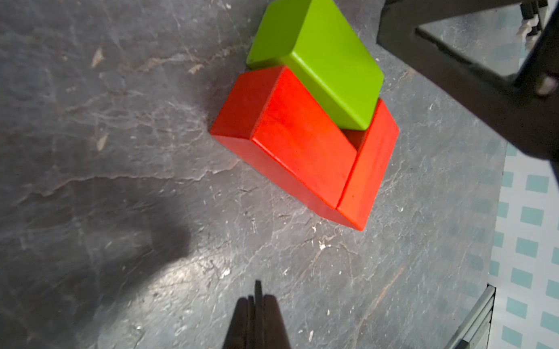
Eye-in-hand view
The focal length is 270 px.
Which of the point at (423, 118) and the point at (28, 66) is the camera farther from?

the point at (423, 118)

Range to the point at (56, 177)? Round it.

0.07 metres

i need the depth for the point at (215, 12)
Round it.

0.10 metres

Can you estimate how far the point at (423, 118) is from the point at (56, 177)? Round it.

0.27 metres

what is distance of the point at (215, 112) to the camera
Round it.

0.11 metres

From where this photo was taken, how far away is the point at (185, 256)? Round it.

0.11 metres

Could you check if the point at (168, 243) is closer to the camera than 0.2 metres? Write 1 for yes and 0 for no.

1

